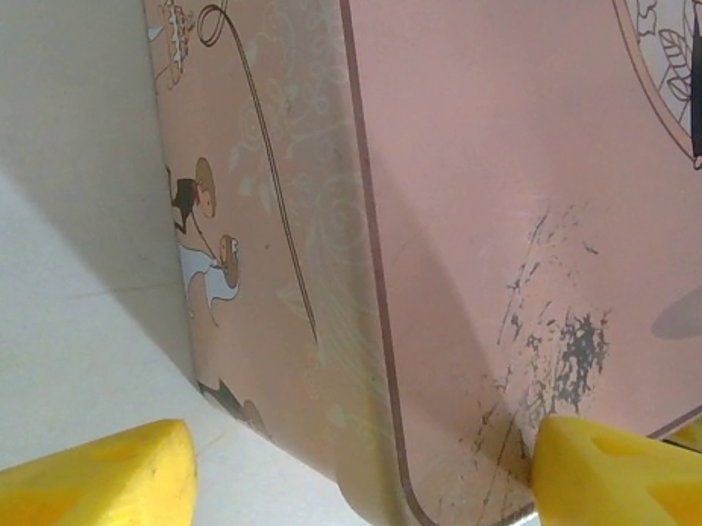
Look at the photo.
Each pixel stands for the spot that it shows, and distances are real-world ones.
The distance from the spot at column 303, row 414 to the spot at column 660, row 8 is 4.0in.
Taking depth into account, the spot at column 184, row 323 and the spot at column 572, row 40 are 4.3in apart.
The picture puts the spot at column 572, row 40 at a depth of 3.9in.
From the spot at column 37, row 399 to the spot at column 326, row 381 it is 3.1in.
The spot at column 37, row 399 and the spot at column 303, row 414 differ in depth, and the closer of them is the spot at column 303, row 414.
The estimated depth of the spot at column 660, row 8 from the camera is 4.5in.
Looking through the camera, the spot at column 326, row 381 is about 3.5in away.
